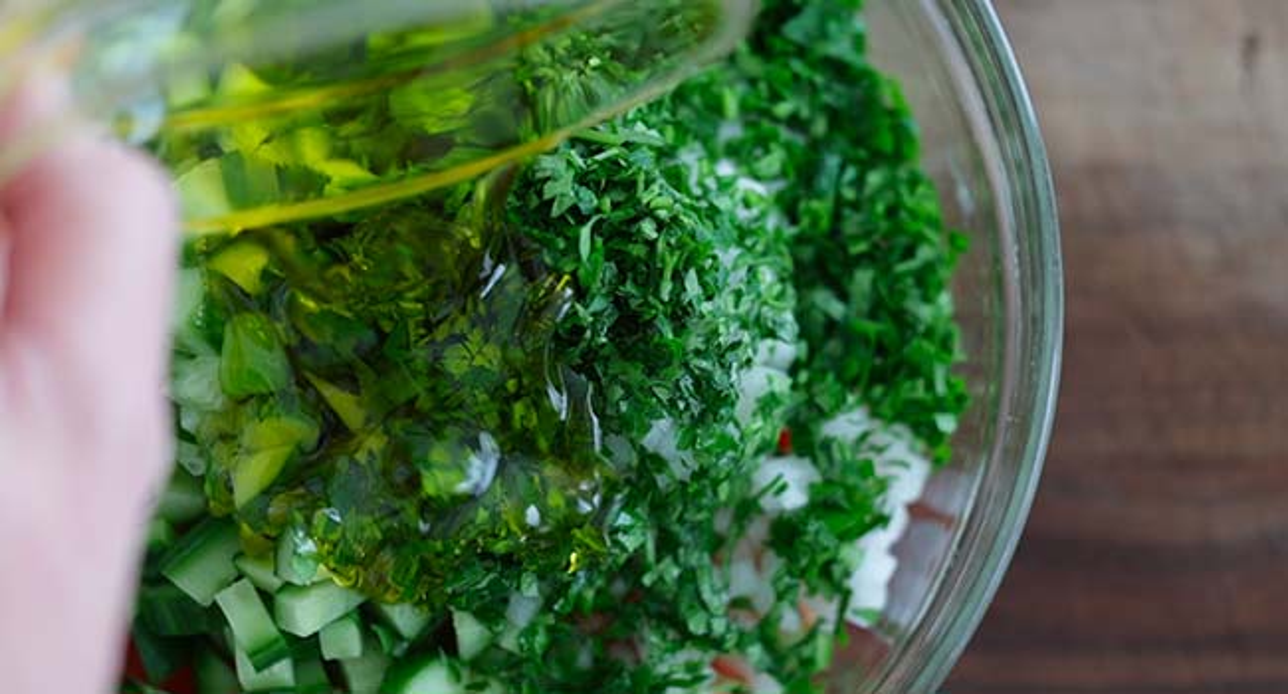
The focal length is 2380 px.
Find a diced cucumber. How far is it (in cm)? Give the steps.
Pixel: (252, 625)
Opposite edges: (230, 585), (274, 663)
Apparent size = sqrt((274 - 230)^2 + (663 - 585)^2) = 90 px
Physical size ≈ 1.6 cm
Depth = focal length * physical size / apparent size = 2380 * 1.6 / 90 = 42.3 cm
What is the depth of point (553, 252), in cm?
41.8
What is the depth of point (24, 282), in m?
0.304
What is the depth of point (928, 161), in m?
0.494
